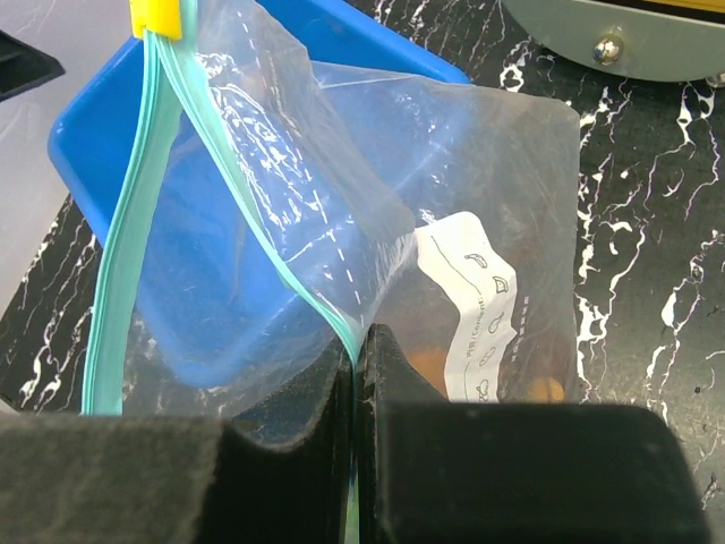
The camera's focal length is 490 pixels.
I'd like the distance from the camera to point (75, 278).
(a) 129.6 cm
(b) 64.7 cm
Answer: b
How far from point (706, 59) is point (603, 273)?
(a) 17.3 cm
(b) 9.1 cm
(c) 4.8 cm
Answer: a
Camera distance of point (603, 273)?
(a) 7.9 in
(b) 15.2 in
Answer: b
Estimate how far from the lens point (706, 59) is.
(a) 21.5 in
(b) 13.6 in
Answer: b
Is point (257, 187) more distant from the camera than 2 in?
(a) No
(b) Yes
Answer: b
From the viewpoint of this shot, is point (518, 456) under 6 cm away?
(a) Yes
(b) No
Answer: a
